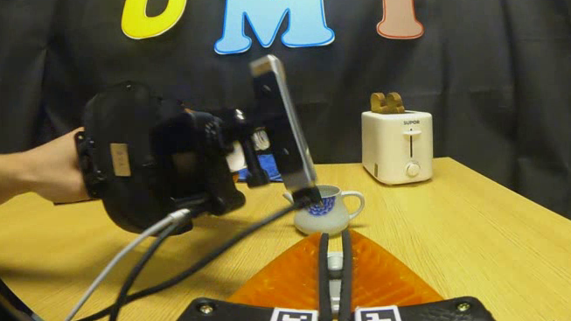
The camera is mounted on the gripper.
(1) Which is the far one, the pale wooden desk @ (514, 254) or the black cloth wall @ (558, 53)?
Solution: the black cloth wall
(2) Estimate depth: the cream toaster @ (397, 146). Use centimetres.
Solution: 53.1 cm
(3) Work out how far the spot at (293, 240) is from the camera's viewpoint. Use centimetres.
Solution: 38.5 cm
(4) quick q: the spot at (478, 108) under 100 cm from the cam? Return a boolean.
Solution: true
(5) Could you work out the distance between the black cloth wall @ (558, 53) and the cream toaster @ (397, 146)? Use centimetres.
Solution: 55.2 cm
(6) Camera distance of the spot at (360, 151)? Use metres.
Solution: 0.796 m
